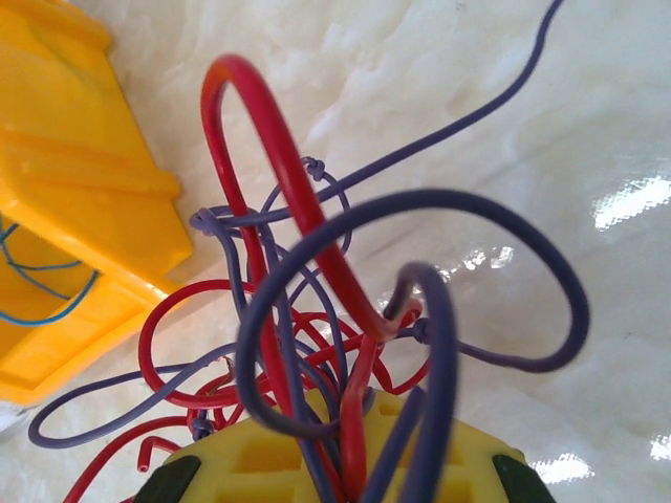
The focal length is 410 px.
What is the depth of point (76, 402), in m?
0.237
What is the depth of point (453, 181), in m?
0.140
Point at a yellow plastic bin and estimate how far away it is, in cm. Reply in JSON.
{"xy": [87, 196], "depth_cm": 14.6}
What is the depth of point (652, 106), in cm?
11.6
